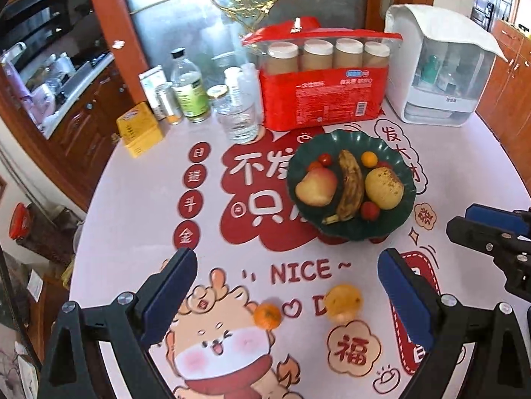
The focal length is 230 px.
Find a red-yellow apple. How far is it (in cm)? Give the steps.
Position in the image: (316, 187)
Opposite edges: (305, 204), (331, 170)
Apparent size = sqrt((331 - 305)^2 + (204 - 170)^2) = 43 px
Real size: about 6.7 cm
Depth = focal length * real size / apparent size = 230 * 6.7 / 43 = 35.8 cm
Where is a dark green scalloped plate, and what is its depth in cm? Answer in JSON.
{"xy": [361, 233], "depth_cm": 34.8}
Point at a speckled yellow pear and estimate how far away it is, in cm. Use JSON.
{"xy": [383, 187], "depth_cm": 34.7}
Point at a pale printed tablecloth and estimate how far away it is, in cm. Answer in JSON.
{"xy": [136, 217], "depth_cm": 40.7}
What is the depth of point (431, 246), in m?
0.339
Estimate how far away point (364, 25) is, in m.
0.481
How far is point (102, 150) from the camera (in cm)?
117.9
